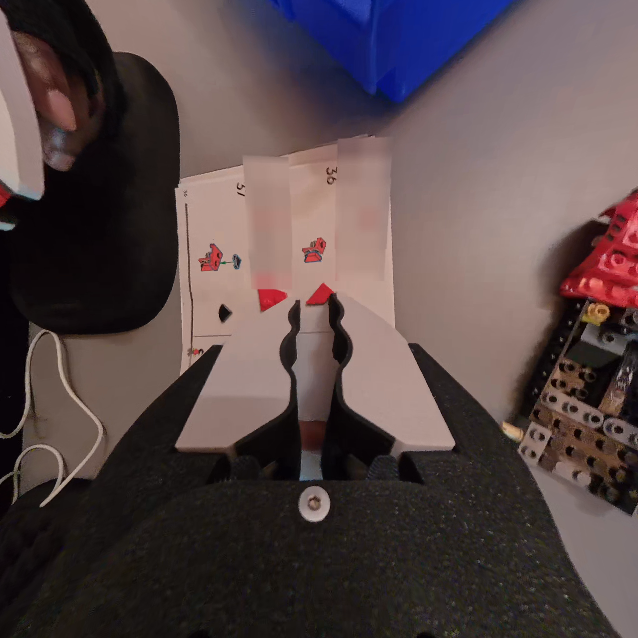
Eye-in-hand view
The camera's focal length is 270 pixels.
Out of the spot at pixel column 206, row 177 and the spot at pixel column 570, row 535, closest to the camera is the spot at pixel column 570, row 535.
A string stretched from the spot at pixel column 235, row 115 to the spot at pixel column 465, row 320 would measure 18cm.
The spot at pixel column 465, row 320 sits 13cm from the camera.
